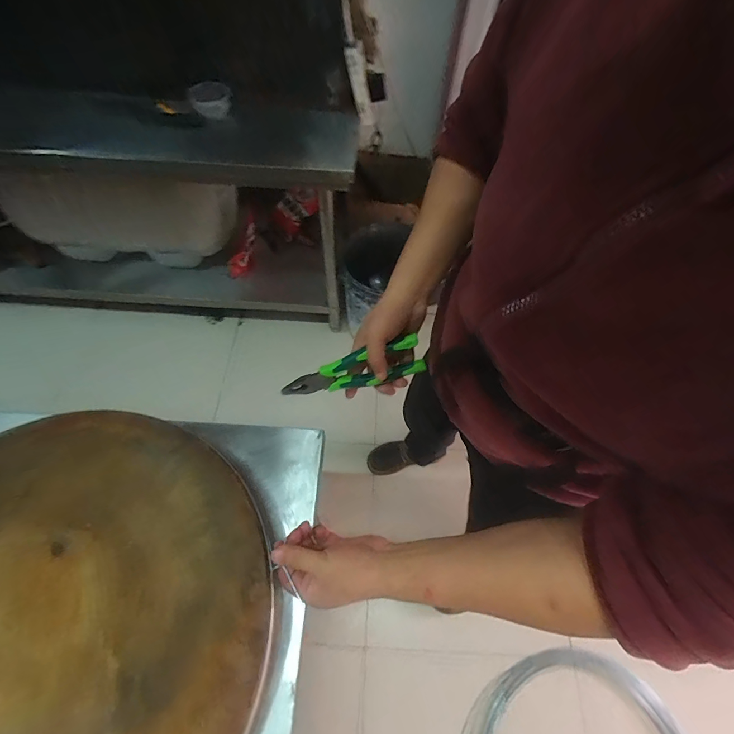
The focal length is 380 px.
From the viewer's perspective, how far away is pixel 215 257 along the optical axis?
1456 millimetres

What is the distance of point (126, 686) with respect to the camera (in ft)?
1.204

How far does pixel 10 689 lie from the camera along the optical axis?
0.362m

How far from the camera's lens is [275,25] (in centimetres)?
91.5

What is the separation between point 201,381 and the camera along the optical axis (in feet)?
4.999

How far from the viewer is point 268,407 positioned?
1.612 meters

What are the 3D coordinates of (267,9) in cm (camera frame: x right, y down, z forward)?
(-22.3, -80.5, 85.9)

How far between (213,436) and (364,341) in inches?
10.37

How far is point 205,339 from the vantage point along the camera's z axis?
1.551 metres

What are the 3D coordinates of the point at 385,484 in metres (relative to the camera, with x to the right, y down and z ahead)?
(0.061, 0.395, 1.281)

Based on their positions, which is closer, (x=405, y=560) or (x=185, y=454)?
(x=405, y=560)

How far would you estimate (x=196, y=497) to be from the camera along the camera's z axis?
0.446 meters

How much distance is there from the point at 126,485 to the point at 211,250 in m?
1.320

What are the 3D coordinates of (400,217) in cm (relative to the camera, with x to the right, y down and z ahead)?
(12.5, -56.4, 143.9)

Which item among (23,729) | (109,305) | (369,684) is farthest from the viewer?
(109,305)

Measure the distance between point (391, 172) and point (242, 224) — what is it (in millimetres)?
636

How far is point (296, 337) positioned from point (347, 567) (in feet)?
4.431

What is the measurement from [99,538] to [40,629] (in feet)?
0.293

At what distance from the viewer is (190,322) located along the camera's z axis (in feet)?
5.264

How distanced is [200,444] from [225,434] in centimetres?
7.9

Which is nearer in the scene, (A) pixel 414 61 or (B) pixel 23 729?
(B) pixel 23 729

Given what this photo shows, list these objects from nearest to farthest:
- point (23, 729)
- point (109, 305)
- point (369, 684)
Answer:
point (23, 729) < point (369, 684) < point (109, 305)

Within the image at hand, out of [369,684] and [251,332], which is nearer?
[369,684]
